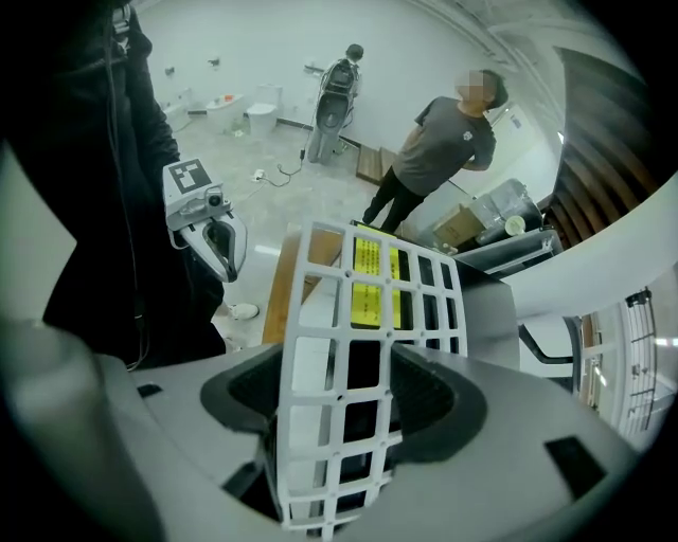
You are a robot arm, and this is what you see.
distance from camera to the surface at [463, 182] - 2.759 meters
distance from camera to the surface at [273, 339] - 0.514 meters
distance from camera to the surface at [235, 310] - 1.096 meters
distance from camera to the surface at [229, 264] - 0.191 meters
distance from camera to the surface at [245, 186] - 1.637 meters
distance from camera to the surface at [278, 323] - 0.534 meters
